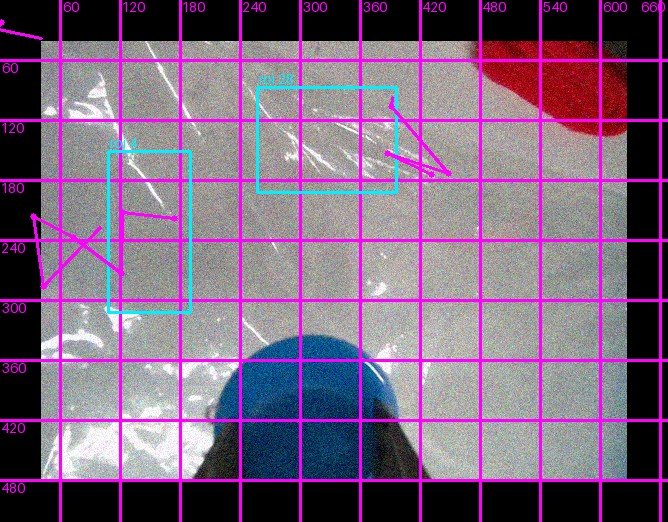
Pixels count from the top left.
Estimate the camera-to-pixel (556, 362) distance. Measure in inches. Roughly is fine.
10
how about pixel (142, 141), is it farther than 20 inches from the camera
no
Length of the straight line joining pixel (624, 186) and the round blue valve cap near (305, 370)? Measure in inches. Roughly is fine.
12
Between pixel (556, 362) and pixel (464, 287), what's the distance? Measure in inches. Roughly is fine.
3
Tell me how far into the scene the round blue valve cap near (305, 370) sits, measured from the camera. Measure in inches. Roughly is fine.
4
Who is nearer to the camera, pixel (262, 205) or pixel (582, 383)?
pixel (262, 205)
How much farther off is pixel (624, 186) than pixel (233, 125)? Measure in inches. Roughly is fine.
3
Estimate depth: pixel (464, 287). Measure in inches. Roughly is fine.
9
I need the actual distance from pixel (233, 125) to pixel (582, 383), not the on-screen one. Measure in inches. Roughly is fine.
11
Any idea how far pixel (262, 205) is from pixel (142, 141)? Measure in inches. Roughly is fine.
3
